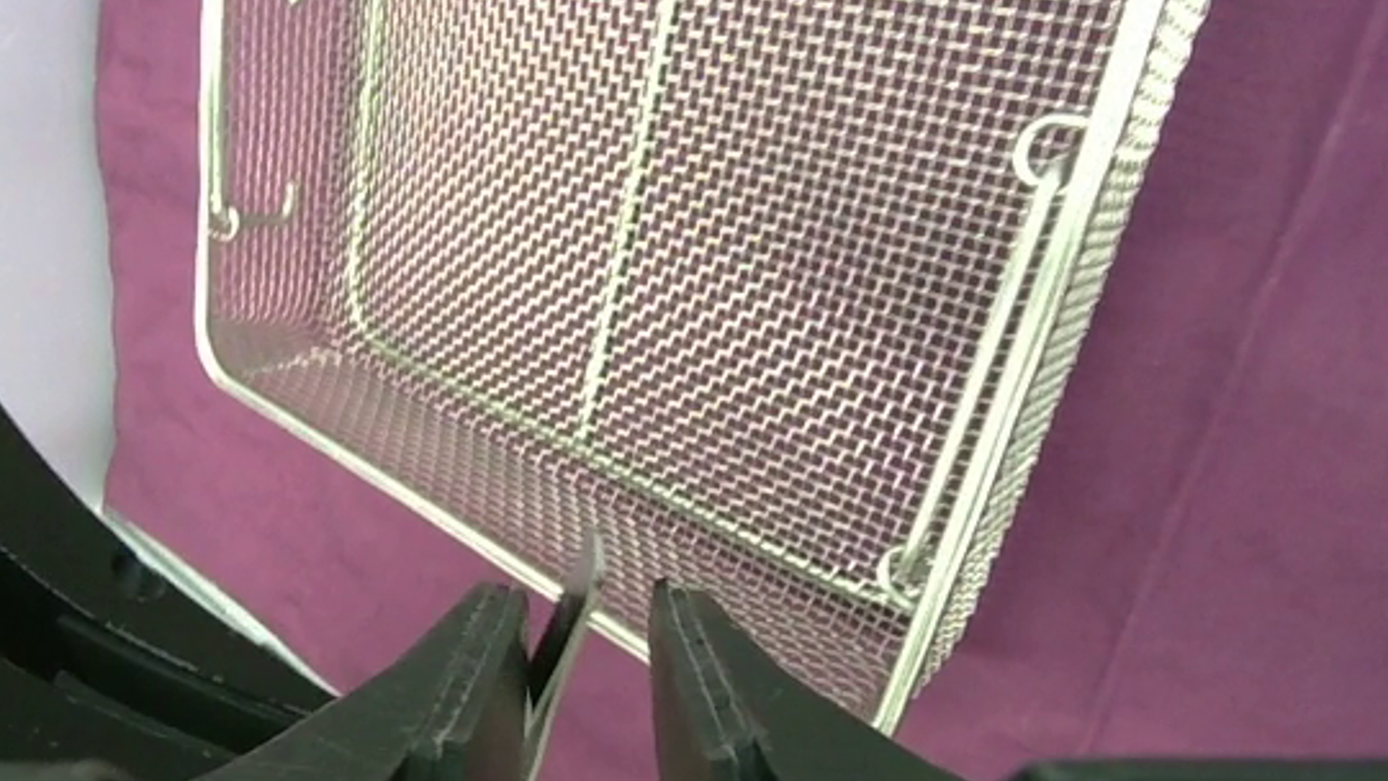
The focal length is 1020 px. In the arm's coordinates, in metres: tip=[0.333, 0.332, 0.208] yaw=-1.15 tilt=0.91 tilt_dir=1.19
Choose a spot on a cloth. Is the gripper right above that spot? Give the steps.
Cloth: pixel (1204, 592)
Spot straight below the gripper: (1029, 399)
Gap right in the image ≈ 0.052 m
Gap up in the image ≈ -0.046 m
Image right, in the arm's axes = (cos(yaw), sin(yaw)) = (cos(-1.15), sin(-1.15)) = (0.408, -0.913)
Image up, in the arm's axes = (-sin(yaw), cos(yaw)) = (0.913, 0.408)
Move = gap right × image right + gap up × image up = 0.052 × (0.408, -0.913) + (-0.046) × (0.913, 0.408) = (-0.021, -0.066) m
New position = tip + move = (0.333, 0.332) + (-0.021, -0.066) = (0.312, 0.266) m
Length of the move = √((-0.021)² + (-0.066)²) = 0.069 m
Lined up (within 0.02 m)? 0.069 ≥ 0.02, so no
